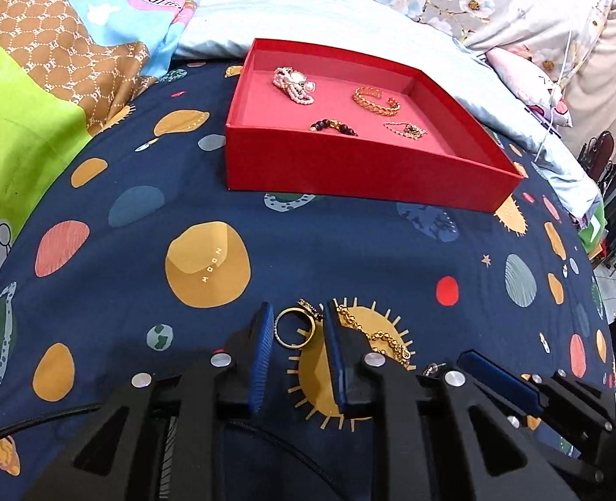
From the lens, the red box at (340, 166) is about 155 mm away.
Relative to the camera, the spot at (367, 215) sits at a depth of 174 mm.
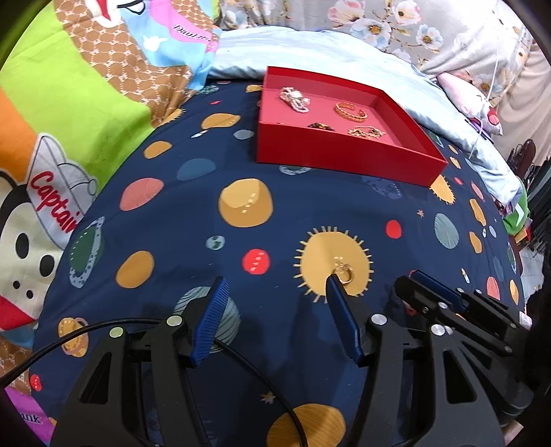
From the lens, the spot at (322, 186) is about 207 mm away.
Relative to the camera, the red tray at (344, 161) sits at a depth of 211 mm.
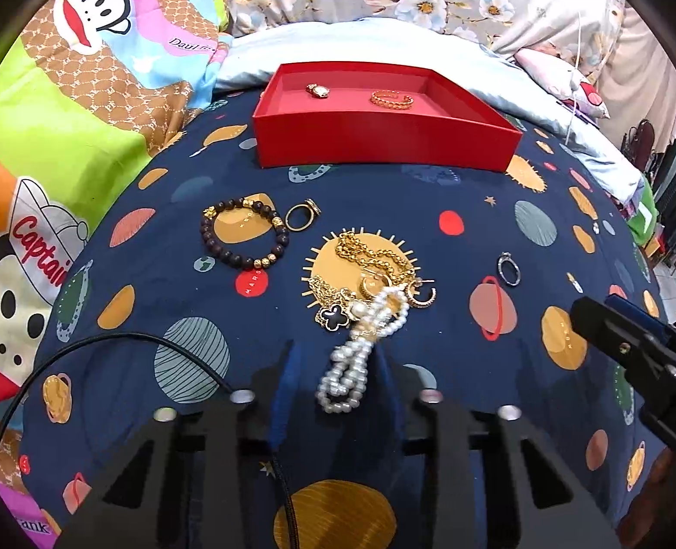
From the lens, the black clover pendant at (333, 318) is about 136 mm away.
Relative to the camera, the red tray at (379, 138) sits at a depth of 190 mm.
